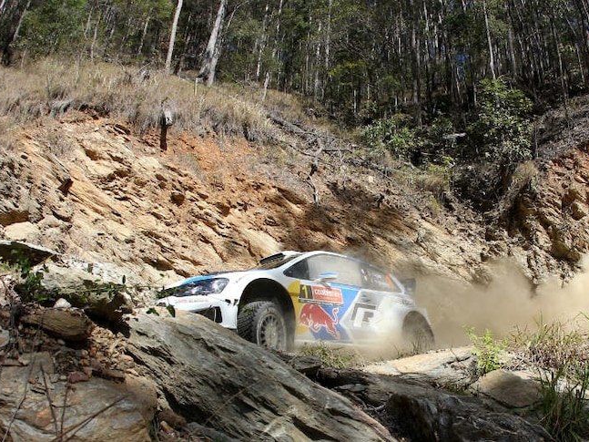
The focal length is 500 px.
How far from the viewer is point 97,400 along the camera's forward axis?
287 centimetres

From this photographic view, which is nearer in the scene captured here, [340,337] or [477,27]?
[340,337]

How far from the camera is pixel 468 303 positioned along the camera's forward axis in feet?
39.9

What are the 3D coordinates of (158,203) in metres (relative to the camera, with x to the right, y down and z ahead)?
(-2.52, -0.32, 9.39)

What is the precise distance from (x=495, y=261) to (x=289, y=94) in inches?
714

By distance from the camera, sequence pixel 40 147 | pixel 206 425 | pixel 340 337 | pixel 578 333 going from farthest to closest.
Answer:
pixel 40 147 → pixel 340 337 → pixel 578 333 → pixel 206 425

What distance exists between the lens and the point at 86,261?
6.33 metres

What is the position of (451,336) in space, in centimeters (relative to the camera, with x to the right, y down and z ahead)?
(356, 263, 1128)

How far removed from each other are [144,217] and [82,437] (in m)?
6.69

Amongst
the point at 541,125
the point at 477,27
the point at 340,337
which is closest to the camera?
the point at 340,337

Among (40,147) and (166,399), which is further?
(40,147)

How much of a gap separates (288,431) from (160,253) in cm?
587

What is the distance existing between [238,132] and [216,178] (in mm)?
2099

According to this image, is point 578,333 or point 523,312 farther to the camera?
point 523,312

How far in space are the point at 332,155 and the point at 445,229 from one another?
3.87 metres

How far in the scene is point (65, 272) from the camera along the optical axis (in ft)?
13.3

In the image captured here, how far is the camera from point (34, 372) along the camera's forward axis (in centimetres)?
290

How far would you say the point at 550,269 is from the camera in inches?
521

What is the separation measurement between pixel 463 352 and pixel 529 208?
31.9 ft

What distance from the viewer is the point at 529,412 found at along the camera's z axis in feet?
13.8

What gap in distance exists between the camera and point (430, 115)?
25.1m

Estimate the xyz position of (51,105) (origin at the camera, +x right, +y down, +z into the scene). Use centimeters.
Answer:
(-459, -219, 960)

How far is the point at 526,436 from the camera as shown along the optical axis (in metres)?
3.50
